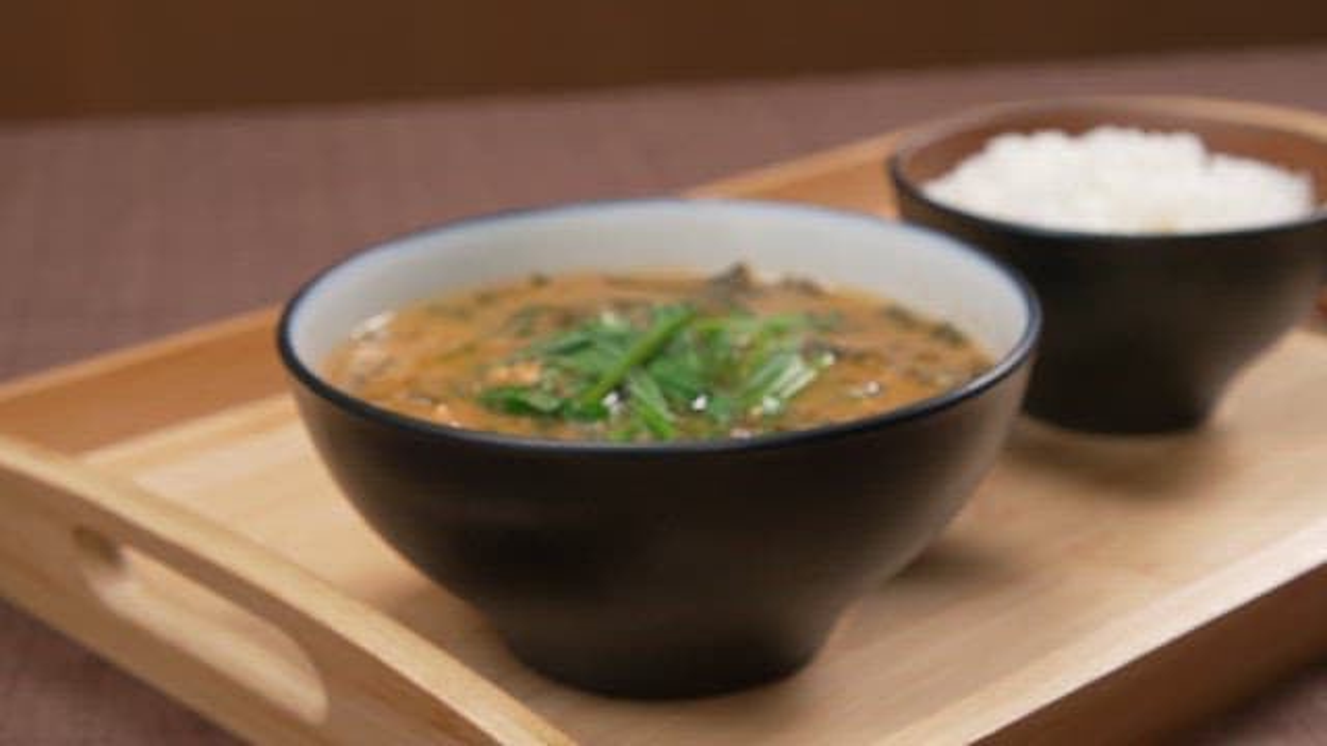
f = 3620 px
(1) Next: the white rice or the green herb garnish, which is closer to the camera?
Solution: green herb garnish
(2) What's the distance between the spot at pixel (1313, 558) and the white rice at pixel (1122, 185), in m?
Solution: 0.146
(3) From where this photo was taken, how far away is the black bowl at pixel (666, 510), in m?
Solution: 0.656
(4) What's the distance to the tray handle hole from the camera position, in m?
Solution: 0.715
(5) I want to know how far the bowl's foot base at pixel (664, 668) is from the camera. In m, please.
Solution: 0.688
